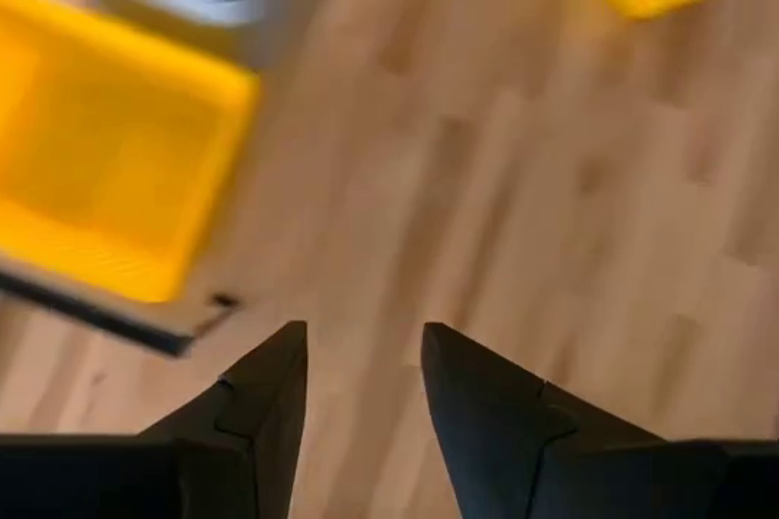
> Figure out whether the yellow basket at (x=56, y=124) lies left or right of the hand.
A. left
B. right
A. left
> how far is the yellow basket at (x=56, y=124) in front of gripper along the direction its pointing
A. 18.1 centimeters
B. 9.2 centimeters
A. 18.1 centimeters
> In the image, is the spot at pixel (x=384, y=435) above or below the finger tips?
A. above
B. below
B. below
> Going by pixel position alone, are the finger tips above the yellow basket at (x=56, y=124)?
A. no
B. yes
A. no
